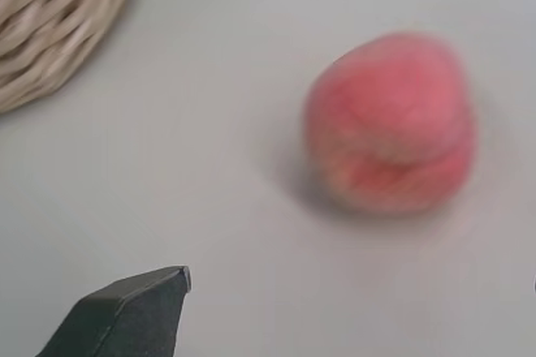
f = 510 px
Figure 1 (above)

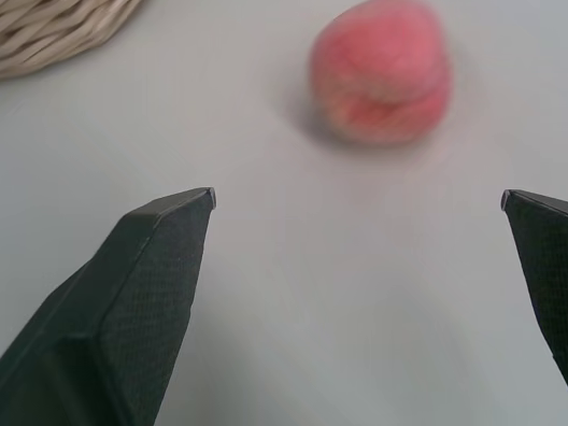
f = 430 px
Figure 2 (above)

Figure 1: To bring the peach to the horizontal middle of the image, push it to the left.
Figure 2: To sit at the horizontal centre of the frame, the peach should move left.
